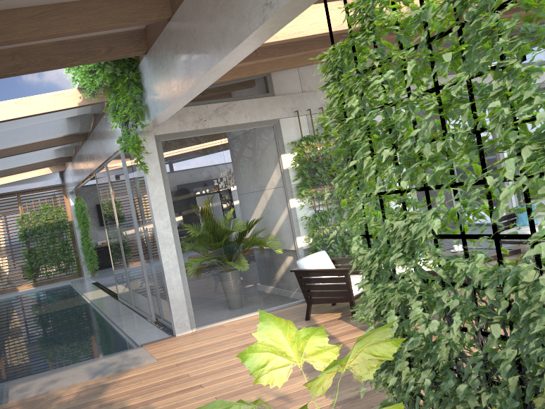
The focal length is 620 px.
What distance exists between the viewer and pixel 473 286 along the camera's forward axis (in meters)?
2.67

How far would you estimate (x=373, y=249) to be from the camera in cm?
329

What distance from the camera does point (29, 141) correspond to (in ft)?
39.5

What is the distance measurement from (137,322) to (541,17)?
28.7 ft

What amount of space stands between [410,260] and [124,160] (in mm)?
7327

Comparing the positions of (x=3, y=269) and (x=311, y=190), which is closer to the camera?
(x=311, y=190)

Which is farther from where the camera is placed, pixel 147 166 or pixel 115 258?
pixel 115 258

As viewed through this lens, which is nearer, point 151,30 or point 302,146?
point 151,30

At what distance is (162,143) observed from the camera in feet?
27.3

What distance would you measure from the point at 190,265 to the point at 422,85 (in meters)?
6.14

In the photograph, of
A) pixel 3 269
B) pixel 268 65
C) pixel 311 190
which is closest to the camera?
pixel 268 65

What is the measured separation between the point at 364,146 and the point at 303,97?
6134mm

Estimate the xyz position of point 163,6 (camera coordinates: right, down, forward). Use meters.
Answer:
(-1.01, -1.83, 5.78)

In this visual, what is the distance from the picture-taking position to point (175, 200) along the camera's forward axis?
329 inches

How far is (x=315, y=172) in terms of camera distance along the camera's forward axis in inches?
348

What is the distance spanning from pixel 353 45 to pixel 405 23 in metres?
0.44

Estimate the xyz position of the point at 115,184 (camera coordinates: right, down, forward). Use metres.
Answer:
(-2.70, -0.35, 10.76)

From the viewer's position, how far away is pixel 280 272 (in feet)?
29.1

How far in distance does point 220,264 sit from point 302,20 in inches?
139

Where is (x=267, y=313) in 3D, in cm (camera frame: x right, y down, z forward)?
(-1, 17, 100)

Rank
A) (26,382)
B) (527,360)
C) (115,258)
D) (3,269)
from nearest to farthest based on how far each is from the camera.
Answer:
(527,360) < (26,382) < (115,258) < (3,269)

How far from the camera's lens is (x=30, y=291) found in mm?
19230

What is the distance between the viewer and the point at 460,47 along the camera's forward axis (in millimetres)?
2251
